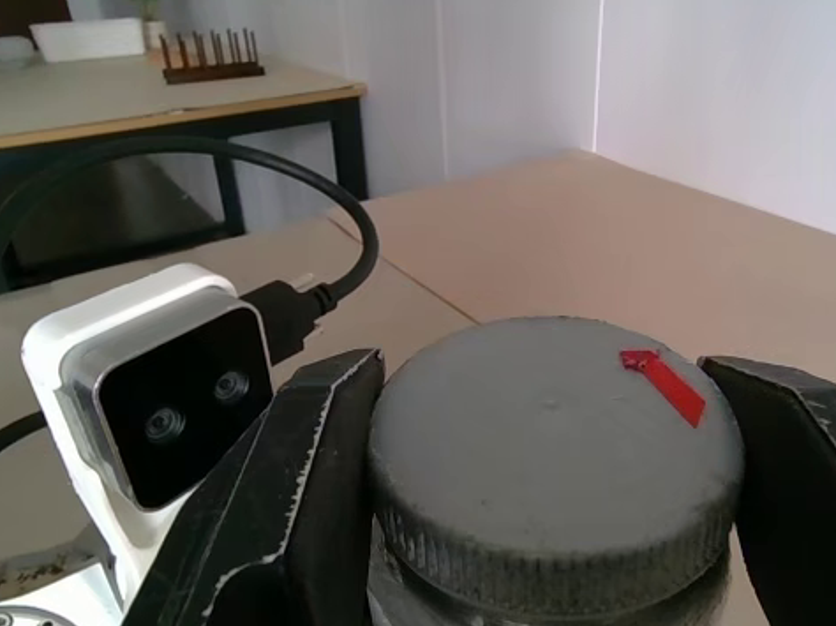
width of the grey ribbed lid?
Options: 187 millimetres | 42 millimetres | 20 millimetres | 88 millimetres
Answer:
42 millimetres
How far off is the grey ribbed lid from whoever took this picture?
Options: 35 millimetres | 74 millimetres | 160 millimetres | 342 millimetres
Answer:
74 millimetres
